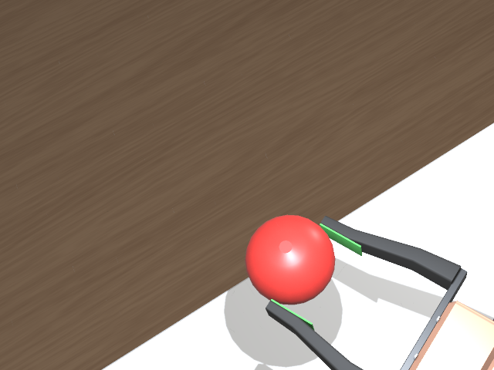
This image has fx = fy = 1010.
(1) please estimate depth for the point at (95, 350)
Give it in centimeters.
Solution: 190 centimetres
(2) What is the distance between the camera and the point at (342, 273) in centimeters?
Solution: 111 centimetres
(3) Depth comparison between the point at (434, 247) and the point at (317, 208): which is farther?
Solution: the point at (317, 208)
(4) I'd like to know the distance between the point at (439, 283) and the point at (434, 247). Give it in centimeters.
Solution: 33 centimetres
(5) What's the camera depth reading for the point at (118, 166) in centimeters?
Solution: 212 centimetres
